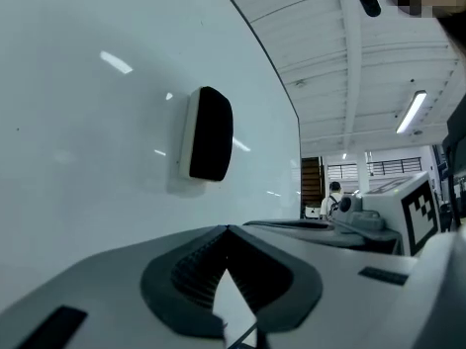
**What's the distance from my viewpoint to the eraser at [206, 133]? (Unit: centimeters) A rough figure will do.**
Around 17 centimeters

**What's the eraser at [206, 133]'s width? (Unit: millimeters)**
Around 61 millimeters

